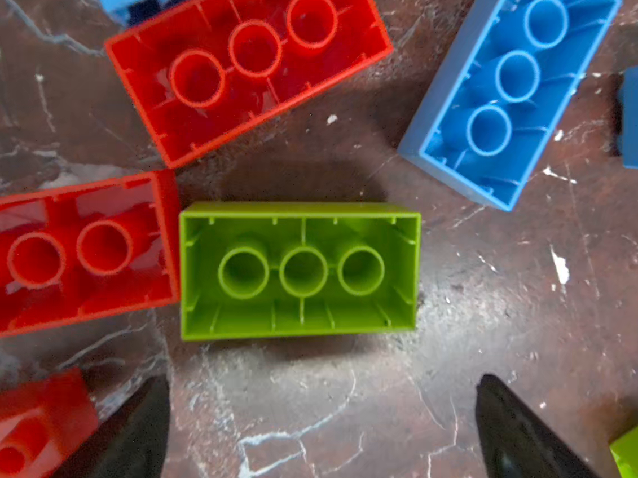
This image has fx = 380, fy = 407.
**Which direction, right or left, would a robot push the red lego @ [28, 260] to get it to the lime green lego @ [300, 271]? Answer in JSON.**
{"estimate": "right"}

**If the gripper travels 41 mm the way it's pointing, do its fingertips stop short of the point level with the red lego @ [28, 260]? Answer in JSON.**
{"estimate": false}

